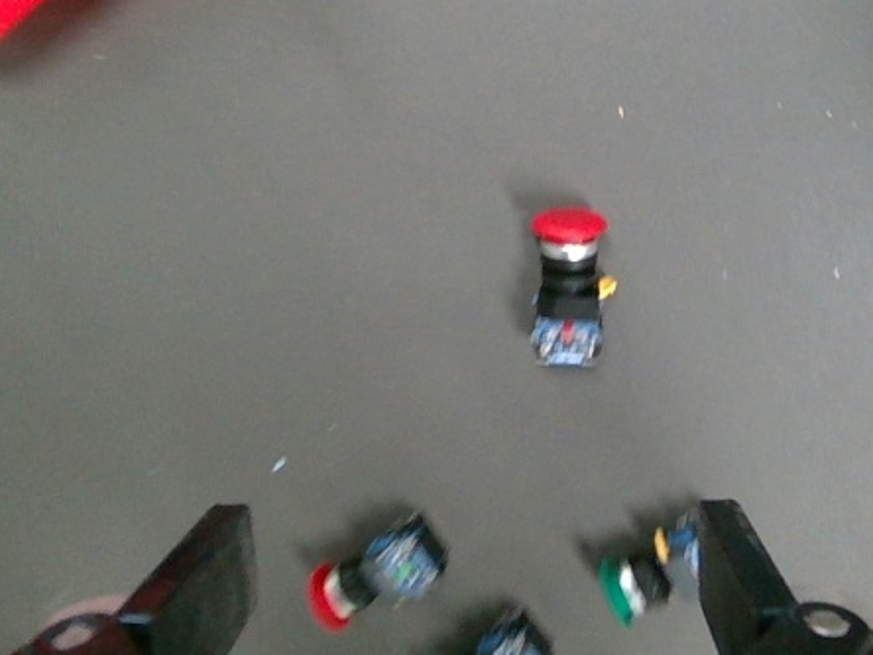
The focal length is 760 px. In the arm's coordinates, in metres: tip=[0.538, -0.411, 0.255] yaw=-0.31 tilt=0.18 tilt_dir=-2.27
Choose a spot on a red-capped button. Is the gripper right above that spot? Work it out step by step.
Red-capped button: pixel (567, 227)
Where the gripper would land: (538, 267)
Offset right in the picture ≈ 0.016 m
Offset up in the picture ≈ 0.023 m
Picture right, in the arm's axes = (cos(yaw), sin(yaw)) = (cos(-0.31), sin(-0.31)) = (0.952, -0.305)
Picture up, in the arm's axes = (-sin(yaw), cos(yaw)) = (0.305, 0.952)
Move = offset right × picture right + offset up × picture up = 0.016 × (0.952, -0.305) + 0.023 × (0.305, 0.952) = (0.022, 0.017) m
Target = tip + move = (0.538, -0.411) + (0.022, 0.017) = (0.560, -0.394) m
Length of the move = √(0.022² + 0.017²) = 0.028 m
Lined up (within 0.02 m)? 0.028 ≥ 0.02, so no
